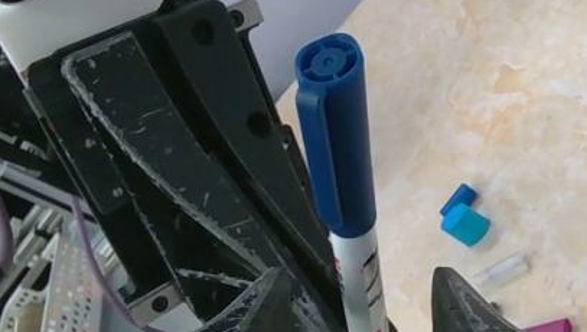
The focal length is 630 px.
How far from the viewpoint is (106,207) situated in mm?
208

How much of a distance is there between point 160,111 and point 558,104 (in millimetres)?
365

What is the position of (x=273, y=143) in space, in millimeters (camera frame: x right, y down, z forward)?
(-5, -7, 192)

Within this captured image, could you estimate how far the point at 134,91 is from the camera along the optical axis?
0.188m

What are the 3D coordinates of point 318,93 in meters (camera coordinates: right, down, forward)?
(0.004, -0.011, 0.099)

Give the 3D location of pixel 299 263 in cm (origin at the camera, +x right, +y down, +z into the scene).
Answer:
(0.2, 2.8, 17.8)

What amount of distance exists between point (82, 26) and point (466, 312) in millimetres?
150

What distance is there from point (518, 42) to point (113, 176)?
1.404 feet

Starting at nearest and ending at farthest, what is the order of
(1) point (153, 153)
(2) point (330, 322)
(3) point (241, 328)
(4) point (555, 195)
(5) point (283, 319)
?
1. (3) point (241, 328)
2. (5) point (283, 319)
3. (2) point (330, 322)
4. (1) point (153, 153)
5. (4) point (555, 195)

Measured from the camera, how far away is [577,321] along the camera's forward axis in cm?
36.7

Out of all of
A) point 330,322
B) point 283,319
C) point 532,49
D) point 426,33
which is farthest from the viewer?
point 426,33

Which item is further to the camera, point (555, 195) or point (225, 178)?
point (555, 195)

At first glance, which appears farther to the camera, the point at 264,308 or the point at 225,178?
the point at 225,178

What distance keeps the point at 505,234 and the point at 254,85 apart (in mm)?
309

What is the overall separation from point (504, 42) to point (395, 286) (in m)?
0.238

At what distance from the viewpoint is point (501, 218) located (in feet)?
1.495

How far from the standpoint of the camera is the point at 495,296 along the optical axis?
1.396 ft

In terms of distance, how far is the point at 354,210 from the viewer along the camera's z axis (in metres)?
0.118

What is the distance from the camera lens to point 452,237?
1.598ft

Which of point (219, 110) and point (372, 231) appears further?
point (219, 110)

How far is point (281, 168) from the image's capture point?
0.618 ft

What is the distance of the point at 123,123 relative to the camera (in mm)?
186

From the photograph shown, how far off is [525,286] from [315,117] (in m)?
0.357
